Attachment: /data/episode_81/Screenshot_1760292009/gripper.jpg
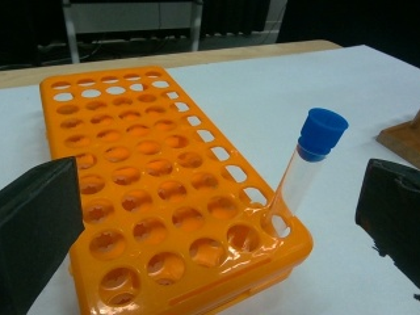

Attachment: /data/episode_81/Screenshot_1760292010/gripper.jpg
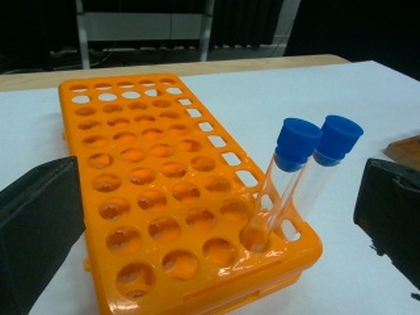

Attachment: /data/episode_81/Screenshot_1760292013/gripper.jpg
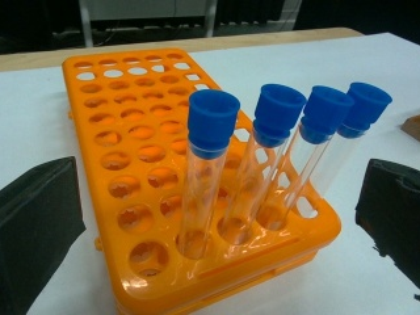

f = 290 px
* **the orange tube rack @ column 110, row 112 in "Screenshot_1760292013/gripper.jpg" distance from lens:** 0.207 m
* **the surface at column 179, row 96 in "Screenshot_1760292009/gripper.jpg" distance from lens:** 0.267 m
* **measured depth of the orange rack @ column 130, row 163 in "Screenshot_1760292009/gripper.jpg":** 0.189 m
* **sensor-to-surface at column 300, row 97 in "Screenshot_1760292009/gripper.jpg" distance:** 0.406 m
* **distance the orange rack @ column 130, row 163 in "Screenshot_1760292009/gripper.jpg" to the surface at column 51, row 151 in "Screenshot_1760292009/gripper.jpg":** 0.056 m
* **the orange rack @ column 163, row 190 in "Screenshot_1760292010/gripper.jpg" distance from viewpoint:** 0.179 m
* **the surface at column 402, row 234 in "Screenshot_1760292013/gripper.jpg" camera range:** 0.076 m
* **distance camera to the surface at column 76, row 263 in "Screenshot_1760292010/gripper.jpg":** 0.182 m
